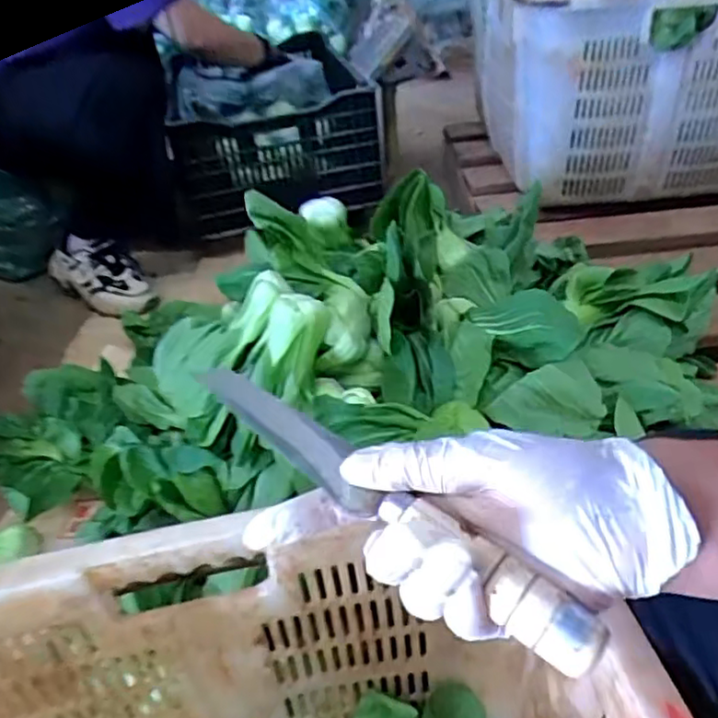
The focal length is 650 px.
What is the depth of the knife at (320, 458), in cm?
26.5
